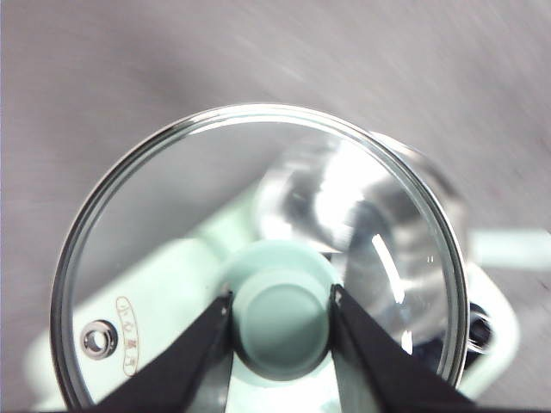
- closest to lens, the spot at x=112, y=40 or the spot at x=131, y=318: The spot at x=131, y=318.
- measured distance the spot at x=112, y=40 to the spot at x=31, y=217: 21.8 centimetres.
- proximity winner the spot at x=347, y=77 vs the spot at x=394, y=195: The spot at x=394, y=195.
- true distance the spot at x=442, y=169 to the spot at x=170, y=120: 31.3 centimetres.
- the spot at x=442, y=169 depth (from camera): 44.8 centimetres.
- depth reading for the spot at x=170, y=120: 43.8 centimetres.
